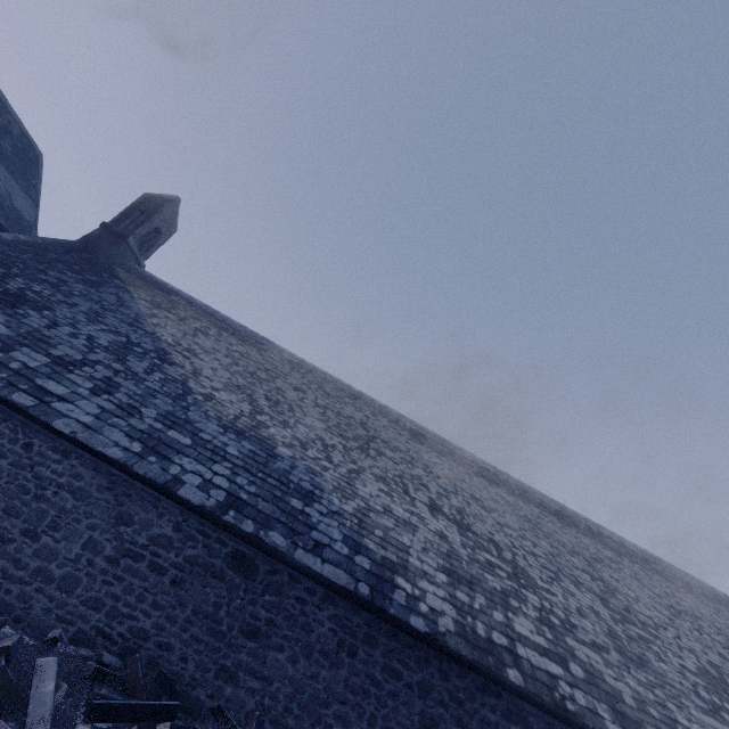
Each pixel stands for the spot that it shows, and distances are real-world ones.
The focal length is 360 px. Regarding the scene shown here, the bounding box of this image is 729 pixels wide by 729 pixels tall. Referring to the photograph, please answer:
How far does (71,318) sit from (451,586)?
11798 mm

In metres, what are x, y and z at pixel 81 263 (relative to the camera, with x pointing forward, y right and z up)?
(13.14, -10.20, 3.63)

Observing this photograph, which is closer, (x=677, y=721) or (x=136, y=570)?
(x=136, y=570)

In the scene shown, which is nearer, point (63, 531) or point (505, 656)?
point (63, 531)

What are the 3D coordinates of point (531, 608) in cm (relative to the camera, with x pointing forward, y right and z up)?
(861, 394, -577)

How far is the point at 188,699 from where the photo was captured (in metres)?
5.79

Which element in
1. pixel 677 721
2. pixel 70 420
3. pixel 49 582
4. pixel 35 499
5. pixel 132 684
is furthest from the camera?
pixel 677 721

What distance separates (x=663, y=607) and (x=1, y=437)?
18.5 metres

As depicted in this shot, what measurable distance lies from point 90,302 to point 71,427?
600cm

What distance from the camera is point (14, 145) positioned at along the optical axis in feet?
49.4

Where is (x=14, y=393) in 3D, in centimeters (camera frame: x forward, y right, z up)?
(690, -663, -55)

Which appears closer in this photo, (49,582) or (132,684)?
(132,684)

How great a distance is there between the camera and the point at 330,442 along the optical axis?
10742mm

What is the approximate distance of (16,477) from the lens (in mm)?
6477

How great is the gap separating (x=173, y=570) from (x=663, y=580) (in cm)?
1723

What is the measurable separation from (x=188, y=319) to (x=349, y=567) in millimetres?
10473

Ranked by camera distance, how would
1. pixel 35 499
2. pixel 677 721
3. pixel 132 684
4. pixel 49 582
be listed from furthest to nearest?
1. pixel 677 721
2. pixel 35 499
3. pixel 49 582
4. pixel 132 684

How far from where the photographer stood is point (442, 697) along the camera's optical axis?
6.46 m

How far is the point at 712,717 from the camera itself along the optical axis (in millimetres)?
8367

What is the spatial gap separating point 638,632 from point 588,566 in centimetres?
218

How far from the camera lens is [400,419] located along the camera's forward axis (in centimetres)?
1507

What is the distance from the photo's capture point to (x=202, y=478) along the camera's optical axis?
23.9 ft

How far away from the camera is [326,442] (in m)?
10.6
